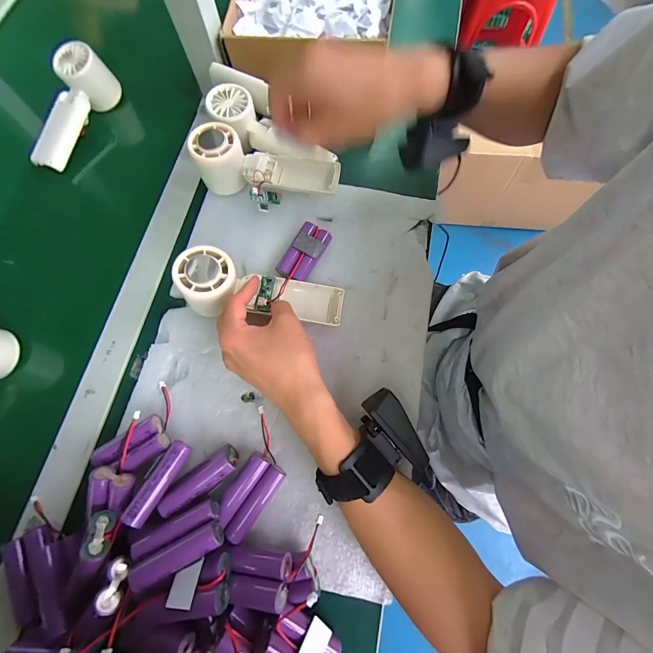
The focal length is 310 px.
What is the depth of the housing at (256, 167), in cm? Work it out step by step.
Edge pixels: (186, 143), (334, 192)
Actual span ≈ 17.7 cm
Apparent span = √((334 − 186)² + (192 − 143)²) = 156 px
Depth = focal length × actual span / apparent span = 310 × 17.7 / 156 = 35.2 cm
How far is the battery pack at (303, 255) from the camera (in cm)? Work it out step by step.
Edge pixels: (319, 227), (286, 278)
Actual span ≈ 6.5 cm
Apparent span = √((319 − 286)² + (278 − 227)²) = 61 px
Depth = focal length × actual span / apparent span = 310 × 6.5 / 61 = 33.0 cm
